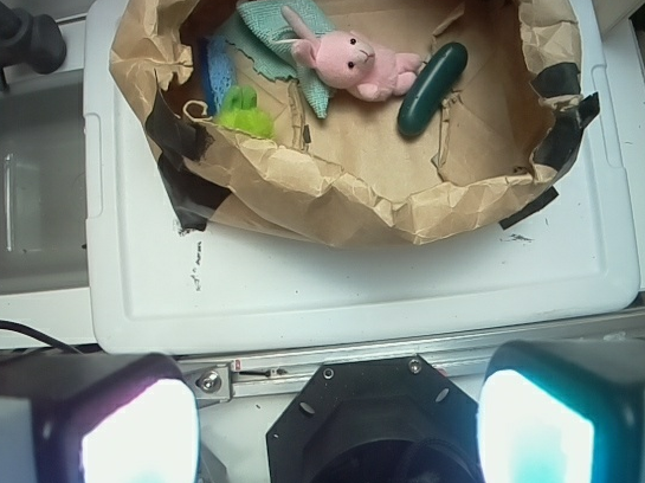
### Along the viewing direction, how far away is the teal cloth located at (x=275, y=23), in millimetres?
It's roughly 283 mm from the lens.

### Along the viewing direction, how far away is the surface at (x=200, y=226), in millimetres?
It's roughly 306 mm from the lens.

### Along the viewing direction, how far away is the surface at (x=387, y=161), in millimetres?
It's roughly 297 mm from the lens.

